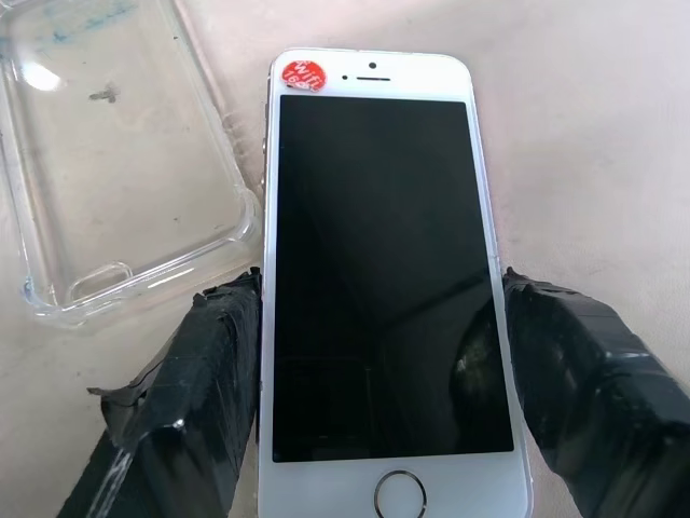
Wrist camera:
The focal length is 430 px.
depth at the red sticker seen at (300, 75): 118 millimetres.
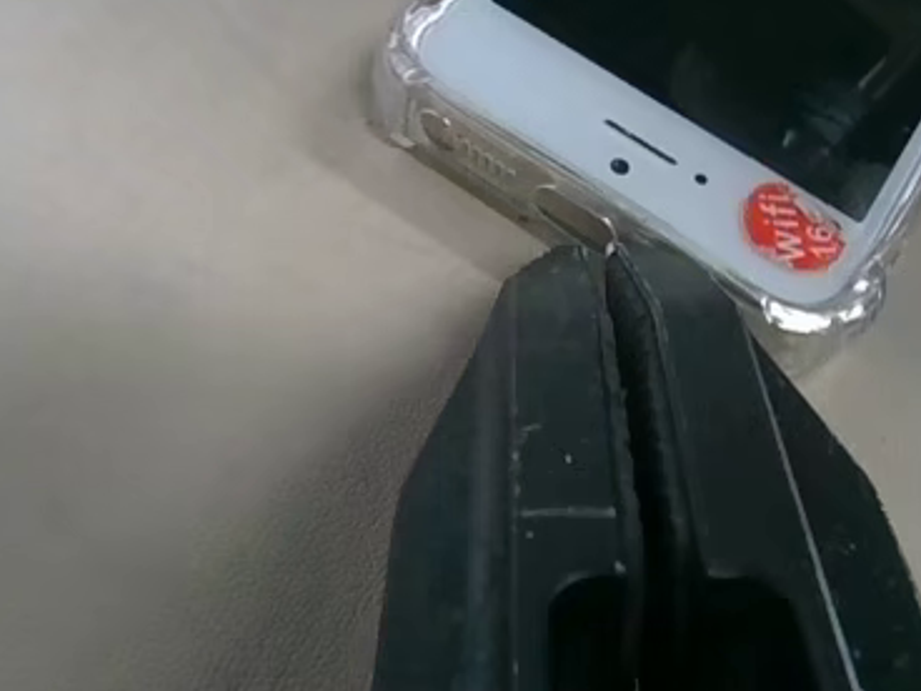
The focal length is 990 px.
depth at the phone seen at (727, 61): 122 millimetres.
